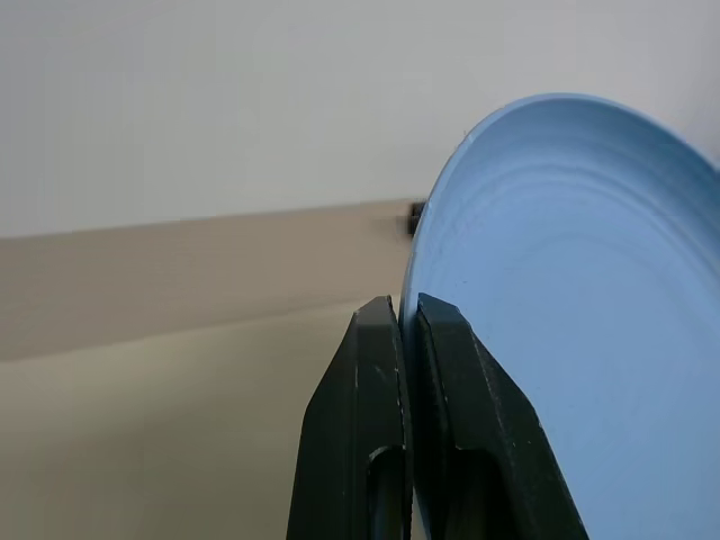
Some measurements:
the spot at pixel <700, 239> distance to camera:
18.4 centimeters
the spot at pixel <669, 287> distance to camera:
17.3 centimeters
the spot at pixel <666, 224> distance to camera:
17.9 centimeters
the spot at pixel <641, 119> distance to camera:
16.4 centimeters
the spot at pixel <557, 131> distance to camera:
15.4 centimeters
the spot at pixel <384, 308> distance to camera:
8.4 centimeters
